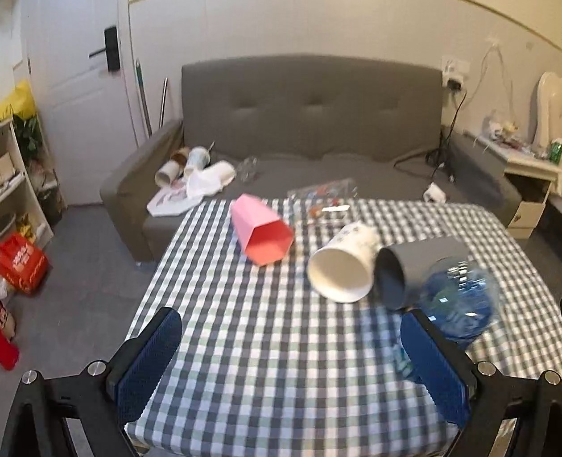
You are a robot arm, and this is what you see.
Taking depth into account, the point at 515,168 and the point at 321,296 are 1.18 m apart.
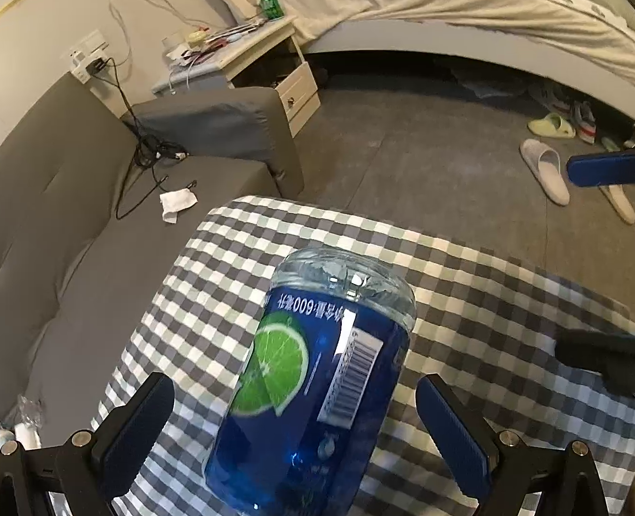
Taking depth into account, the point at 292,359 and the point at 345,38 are 1.28 m apart.
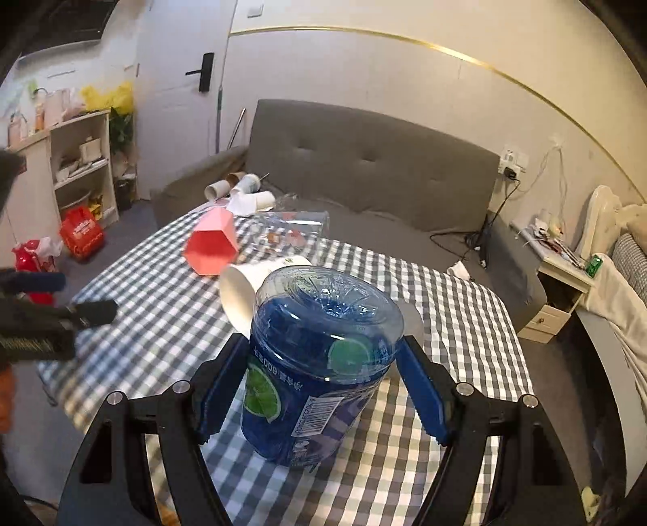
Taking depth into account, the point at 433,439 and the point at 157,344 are 0.26 m apart.
